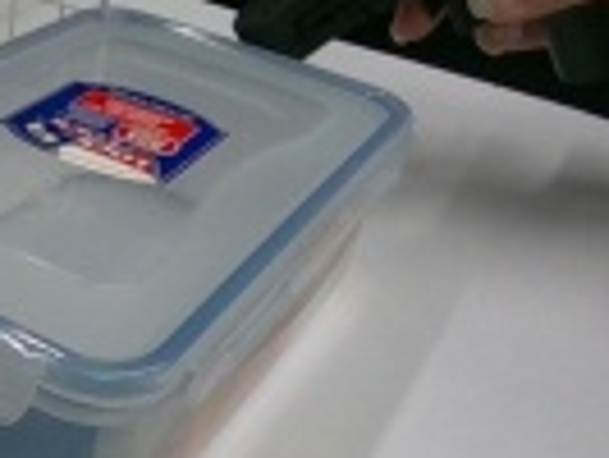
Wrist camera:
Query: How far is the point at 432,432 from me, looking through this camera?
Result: approximately 30.3 cm
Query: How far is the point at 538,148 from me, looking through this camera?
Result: approximately 50.6 cm
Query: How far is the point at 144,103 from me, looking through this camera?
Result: approximately 29.7 cm
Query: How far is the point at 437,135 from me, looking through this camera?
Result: approximately 49.6 cm
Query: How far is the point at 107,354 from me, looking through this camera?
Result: approximately 19.2 cm
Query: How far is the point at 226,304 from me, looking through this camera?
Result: approximately 22.0 cm
